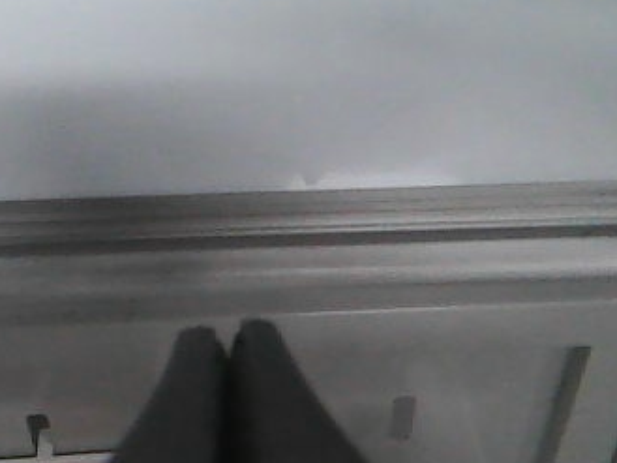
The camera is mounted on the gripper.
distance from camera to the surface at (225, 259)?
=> Approx. 7.7 inches
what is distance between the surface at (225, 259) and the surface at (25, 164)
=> Approx. 1.9 inches
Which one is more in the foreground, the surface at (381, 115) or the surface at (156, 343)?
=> The surface at (381, 115)
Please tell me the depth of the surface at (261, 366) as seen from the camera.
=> Approx. 4.0 inches
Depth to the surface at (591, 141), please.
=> Approx. 8.0 inches
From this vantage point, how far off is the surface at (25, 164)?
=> Approx. 7.6 inches
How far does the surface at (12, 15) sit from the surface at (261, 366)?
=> Approx. 4.9 inches
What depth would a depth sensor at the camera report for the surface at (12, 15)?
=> Approx. 7.6 inches
